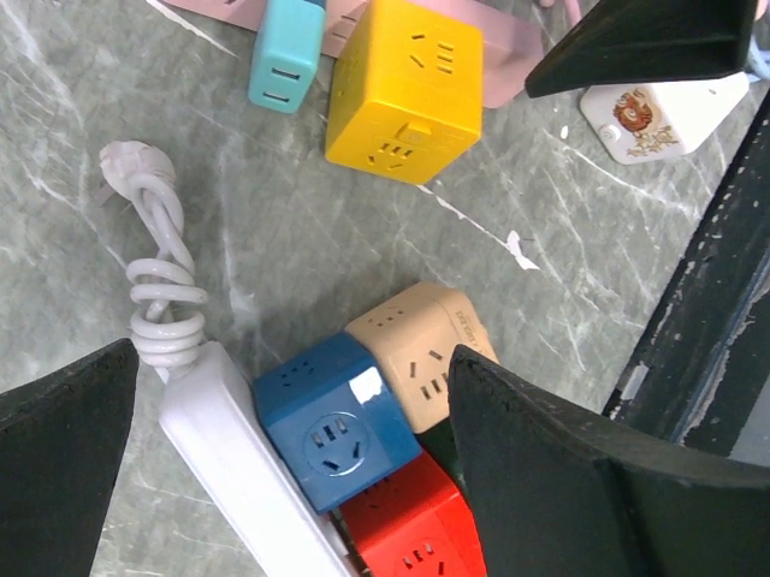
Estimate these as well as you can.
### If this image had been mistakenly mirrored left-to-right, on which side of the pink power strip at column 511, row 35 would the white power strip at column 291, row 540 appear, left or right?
right

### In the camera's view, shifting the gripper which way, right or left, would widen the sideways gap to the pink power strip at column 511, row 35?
left

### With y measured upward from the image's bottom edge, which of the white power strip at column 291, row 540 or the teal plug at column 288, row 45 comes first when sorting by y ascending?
the white power strip

